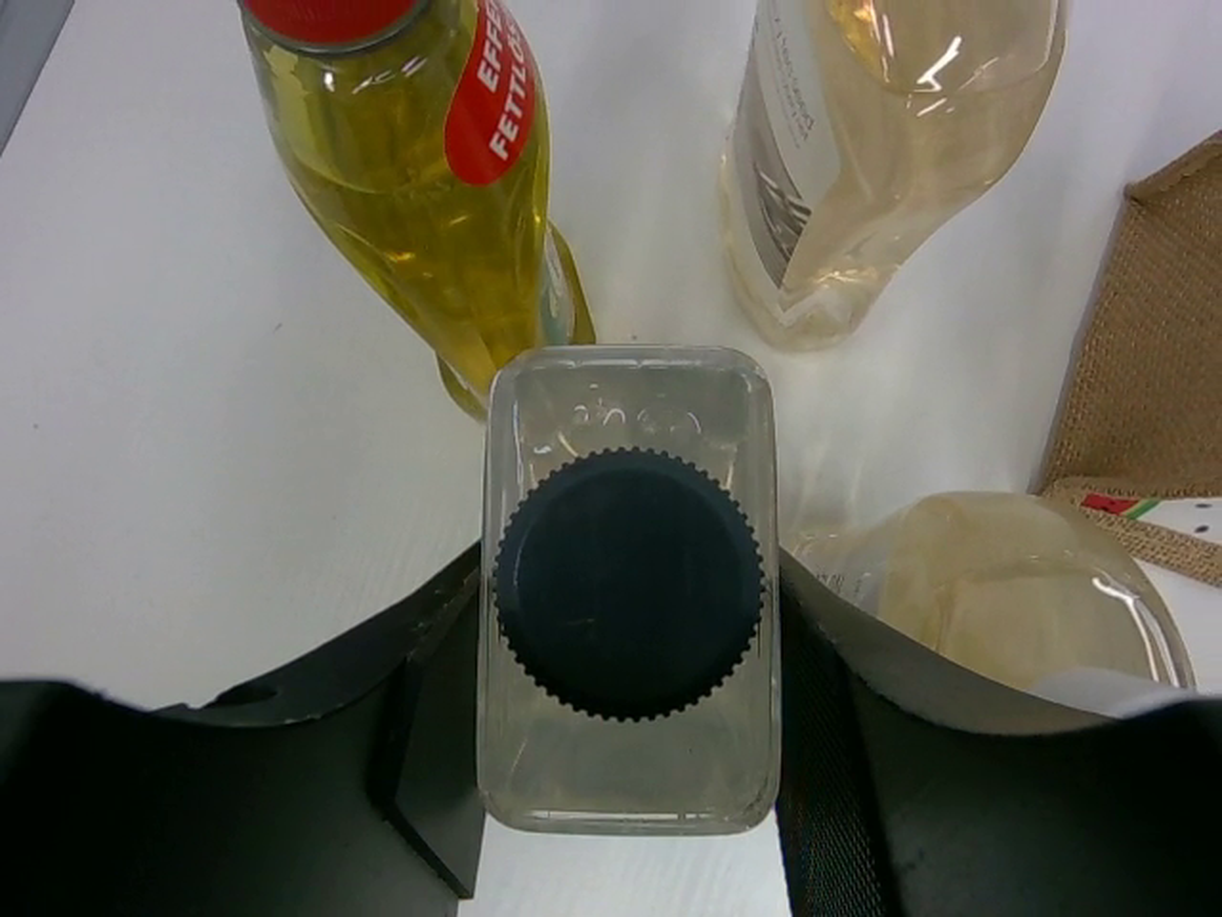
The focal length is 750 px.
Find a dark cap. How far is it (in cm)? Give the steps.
Position in the image: (631, 568)
Opposite edges: (535, 491), (722, 679)
Apparent size = √((722 − 535)² + (679 − 491)²) = 265 px
True size ≈ 3.5 cm
Depth = focal length × true size / apparent size = 750 × 3.5 / 265 = 9.9 cm
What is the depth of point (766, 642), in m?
0.110
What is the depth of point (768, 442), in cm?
12.0
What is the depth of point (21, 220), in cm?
29.8
